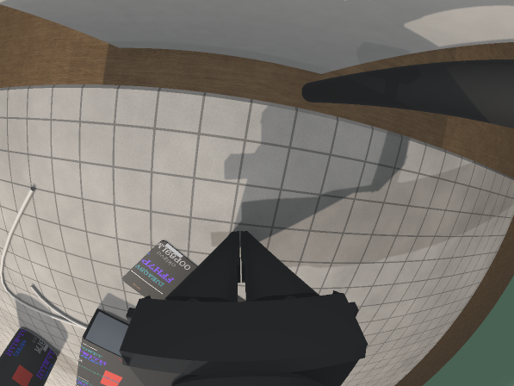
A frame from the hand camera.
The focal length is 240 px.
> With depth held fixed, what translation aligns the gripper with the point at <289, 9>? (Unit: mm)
right: 97 / up: 257
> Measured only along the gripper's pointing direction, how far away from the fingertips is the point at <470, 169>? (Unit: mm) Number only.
6
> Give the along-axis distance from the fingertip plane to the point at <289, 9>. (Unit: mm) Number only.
334
